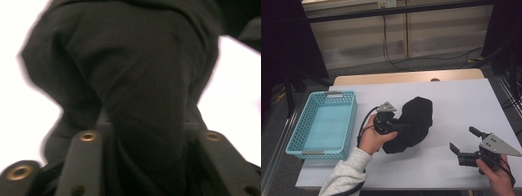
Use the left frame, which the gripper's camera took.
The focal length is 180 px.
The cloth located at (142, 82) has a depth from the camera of 8.0 centimetres.
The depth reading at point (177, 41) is 8.5 centimetres.
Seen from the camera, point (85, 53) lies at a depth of 8.6 centimetres.
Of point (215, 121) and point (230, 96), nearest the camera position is point (215, 121).
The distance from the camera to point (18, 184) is 5.0 centimetres.
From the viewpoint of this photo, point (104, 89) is 8.6 centimetres away.
